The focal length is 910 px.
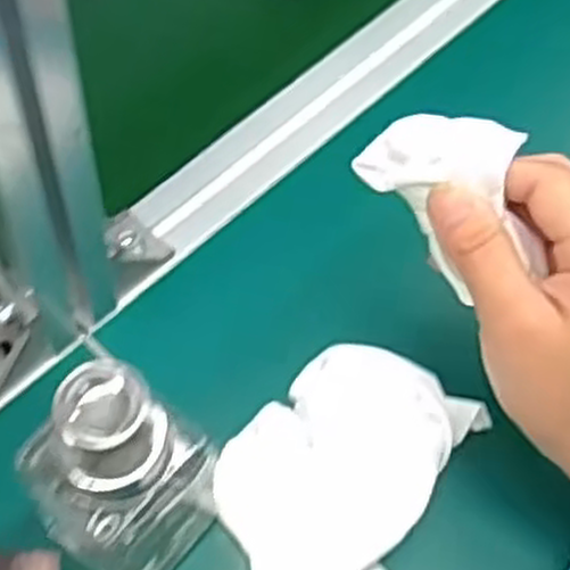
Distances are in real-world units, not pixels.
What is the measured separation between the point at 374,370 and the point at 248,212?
11.3 centimetres

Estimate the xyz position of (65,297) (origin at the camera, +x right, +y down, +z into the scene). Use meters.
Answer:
(-0.094, 0.005, 0.376)

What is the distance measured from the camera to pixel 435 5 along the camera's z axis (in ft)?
1.746

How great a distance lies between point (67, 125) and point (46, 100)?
0.053 feet

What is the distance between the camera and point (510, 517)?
0.396m

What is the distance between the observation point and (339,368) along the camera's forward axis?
0.375 m

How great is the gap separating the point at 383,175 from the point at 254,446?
0.392 feet

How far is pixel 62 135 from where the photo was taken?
30.3cm

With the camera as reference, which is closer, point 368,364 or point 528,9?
point 368,364

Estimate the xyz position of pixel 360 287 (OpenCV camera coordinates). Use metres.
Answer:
(0.034, 0.001, 0.444)

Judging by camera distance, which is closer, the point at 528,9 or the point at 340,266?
the point at 340,266

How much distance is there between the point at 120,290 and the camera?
0.418 meters

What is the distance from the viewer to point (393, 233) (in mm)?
447

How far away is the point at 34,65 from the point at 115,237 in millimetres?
162

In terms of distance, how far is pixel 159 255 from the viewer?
42.9cm

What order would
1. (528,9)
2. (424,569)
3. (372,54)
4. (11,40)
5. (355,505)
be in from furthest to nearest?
(528,9) → (372,54) → (424,569) → (355,505) → (11,40)

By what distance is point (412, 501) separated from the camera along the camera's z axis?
1.156 feet

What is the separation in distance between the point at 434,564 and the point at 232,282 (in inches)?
6.06

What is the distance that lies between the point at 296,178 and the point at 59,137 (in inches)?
6.84

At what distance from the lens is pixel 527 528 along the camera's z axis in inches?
15.42

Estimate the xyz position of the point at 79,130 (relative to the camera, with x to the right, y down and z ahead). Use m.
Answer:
(-0.072, -0.054, 0.307)

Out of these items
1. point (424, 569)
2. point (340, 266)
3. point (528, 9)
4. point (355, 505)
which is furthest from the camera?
point (528, 9)
